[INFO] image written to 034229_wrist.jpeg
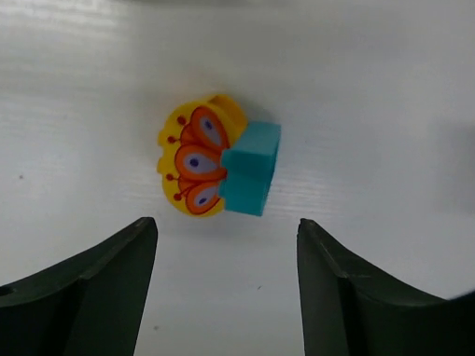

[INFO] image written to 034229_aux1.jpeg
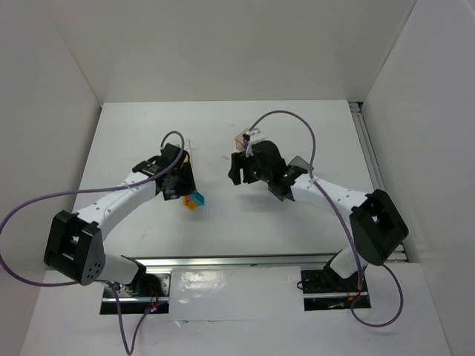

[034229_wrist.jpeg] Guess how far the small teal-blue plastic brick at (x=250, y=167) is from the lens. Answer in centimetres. 16.9
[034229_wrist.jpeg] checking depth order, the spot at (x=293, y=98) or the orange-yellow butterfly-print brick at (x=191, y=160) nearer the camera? orange-yellow butterfly-print brick at (x=191, y=160)
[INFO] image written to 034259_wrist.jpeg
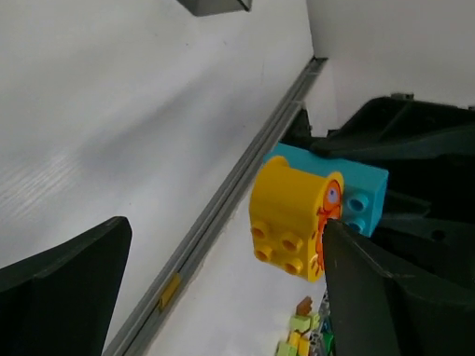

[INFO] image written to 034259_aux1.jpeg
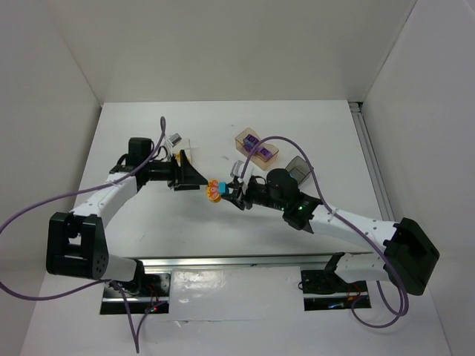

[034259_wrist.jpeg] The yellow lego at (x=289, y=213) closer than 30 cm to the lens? Yes.
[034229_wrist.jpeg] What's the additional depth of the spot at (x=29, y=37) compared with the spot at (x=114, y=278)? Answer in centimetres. 8.3
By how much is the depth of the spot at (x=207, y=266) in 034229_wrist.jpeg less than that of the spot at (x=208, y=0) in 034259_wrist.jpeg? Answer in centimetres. 9.9
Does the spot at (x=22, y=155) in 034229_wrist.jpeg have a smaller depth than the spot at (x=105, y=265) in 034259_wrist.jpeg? No.
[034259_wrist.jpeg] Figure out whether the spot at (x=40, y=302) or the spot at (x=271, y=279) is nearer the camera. spot at (x=40, y=302)
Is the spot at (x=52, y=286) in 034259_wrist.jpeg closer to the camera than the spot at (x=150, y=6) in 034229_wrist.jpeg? Yes.
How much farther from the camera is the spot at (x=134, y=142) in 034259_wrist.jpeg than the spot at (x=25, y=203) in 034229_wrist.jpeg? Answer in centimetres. 11.6
